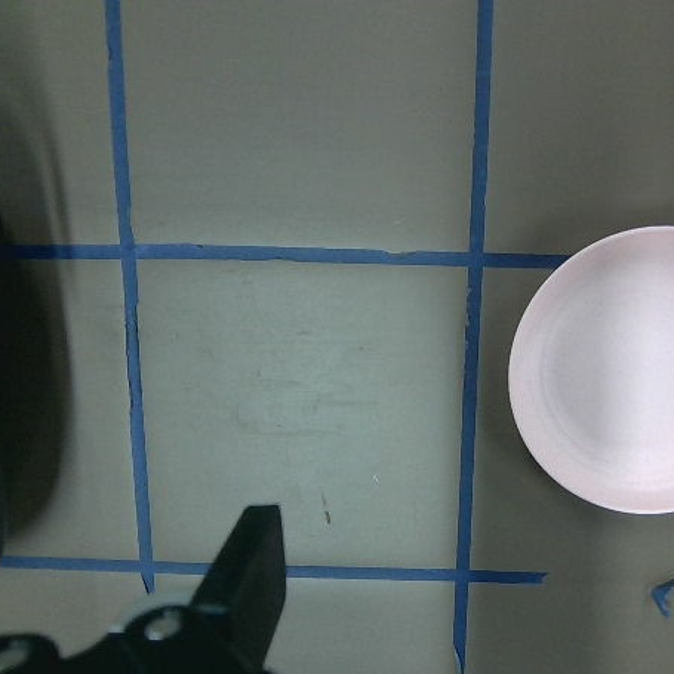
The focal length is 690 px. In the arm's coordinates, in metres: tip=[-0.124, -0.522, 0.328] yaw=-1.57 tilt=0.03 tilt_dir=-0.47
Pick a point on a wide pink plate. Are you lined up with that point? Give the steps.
Wide pink plate: at (656, 354)
Where the gripper would land: (461, 323)
Gap right in the image ≈ 0.137 m
Gap up in the image ≈ -0.023 m
Image right, in the arm's axes = (cos(yaw), sin(yaw)) = (cos(-1.57), sin(-1.57)) = (0.001, -1.000)
Image up, in the arm's axes = (-sin(yaw), cos(yaw)) = (1.000, 0.001)
Move = gap right · image right + gap up · image up = 0.137 · (0.001, -1.000) + (-0.023) · (1.000, 0.001) = (-0.023, -0.137) m
New position = tip + move = (-0.124, -0.522) + (-0.023, -0.137) = (-0.147, -0.659) m
Distance to move = √((-0.023)² + (-0.137)²) = 0.139 m
Lined up (within 0.02 m)? 0.139 ≥ 0.02, so no
